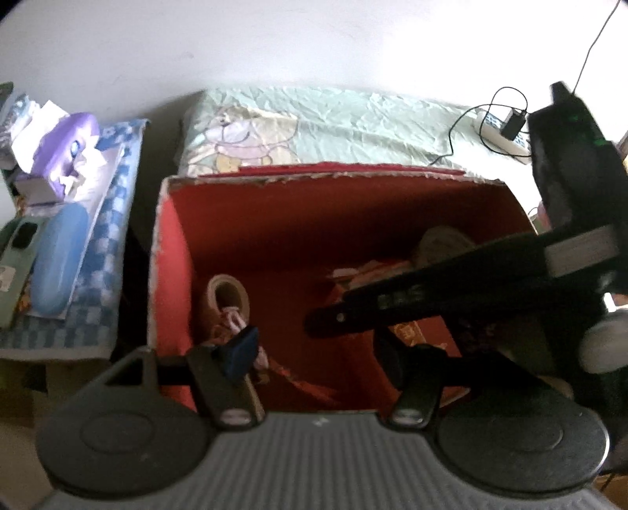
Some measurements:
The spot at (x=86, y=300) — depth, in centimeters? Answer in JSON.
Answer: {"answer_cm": 25.7}
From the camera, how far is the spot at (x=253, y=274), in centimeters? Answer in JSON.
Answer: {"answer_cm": 27.8}
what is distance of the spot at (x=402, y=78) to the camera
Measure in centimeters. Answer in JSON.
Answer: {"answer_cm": 53.2}
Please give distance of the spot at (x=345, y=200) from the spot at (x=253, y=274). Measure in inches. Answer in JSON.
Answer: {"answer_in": 4.6}
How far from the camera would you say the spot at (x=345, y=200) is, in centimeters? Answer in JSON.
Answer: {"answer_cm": 22.2}
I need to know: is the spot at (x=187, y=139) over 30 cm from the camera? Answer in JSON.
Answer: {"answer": true}
